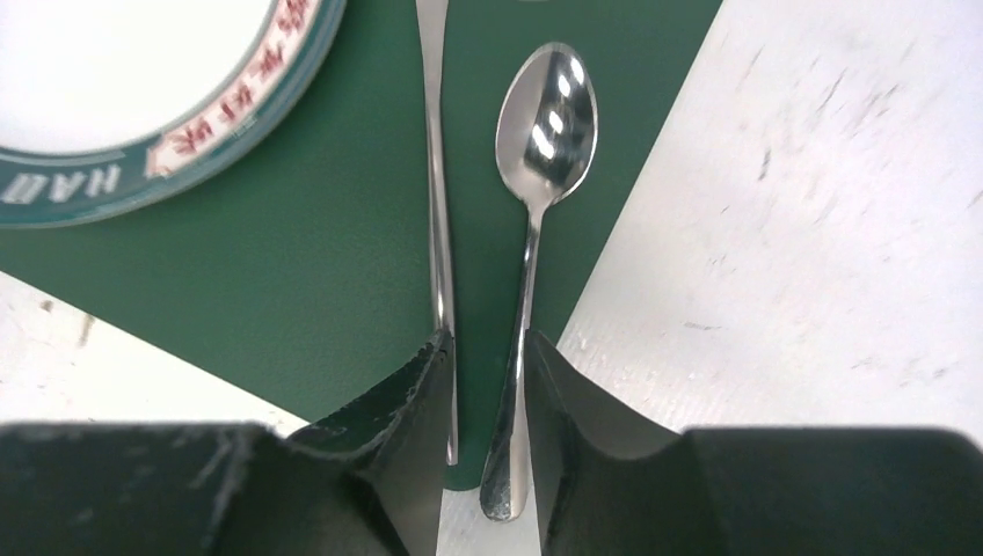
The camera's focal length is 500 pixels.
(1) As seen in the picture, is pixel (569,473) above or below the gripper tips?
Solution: Below.
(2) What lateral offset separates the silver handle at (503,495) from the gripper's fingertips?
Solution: Right 0.5 centimetres.
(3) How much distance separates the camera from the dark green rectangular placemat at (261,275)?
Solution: 18.9 centimetres.
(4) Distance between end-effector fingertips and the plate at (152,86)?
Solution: 15.7 centimetres.
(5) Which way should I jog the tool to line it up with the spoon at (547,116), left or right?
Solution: Right.
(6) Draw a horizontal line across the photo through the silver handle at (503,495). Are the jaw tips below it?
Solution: No.
